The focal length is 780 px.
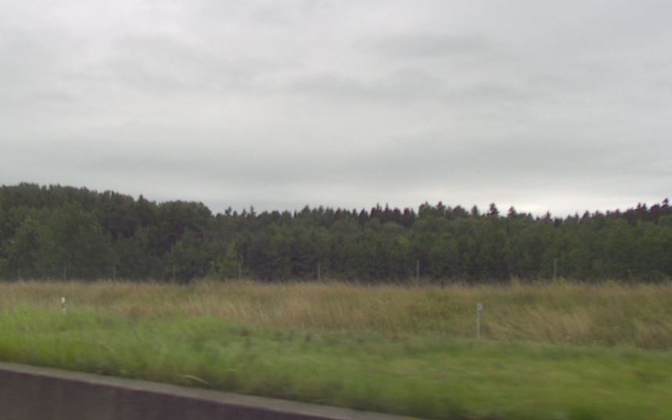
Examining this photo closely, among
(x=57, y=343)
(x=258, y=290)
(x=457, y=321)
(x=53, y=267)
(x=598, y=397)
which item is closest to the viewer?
(x=598, y=397)

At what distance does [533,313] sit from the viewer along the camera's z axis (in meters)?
28.0

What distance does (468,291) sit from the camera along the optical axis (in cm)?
3110

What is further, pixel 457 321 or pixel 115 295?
pixel 115 295

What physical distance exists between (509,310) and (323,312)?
725 centimetres

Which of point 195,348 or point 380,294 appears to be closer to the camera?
point 195,348

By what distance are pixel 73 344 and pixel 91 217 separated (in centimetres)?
6132

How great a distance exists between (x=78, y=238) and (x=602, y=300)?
4988cm

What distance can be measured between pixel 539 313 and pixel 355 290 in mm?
9142

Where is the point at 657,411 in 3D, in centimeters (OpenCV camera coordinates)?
(118, 73, 298)

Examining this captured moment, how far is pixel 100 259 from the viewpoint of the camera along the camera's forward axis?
6429 cm

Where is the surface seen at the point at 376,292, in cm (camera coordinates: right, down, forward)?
(171, 350, 3385)

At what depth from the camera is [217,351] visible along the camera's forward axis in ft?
20.2

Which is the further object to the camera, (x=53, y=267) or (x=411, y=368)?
(x=53, y=267)

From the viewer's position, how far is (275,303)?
113 ft

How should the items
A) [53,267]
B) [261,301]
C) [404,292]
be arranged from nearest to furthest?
[404,292] < [261,301] < [53,267]

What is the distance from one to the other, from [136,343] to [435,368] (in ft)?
8.93

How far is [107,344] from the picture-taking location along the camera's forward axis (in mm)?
6429

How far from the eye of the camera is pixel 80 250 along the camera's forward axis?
2505 inches

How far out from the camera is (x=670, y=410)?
293 centimetres

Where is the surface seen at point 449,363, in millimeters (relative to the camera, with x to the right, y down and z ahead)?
(696, 934, 4904)

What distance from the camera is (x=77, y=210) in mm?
64841

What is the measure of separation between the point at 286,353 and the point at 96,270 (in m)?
64.2
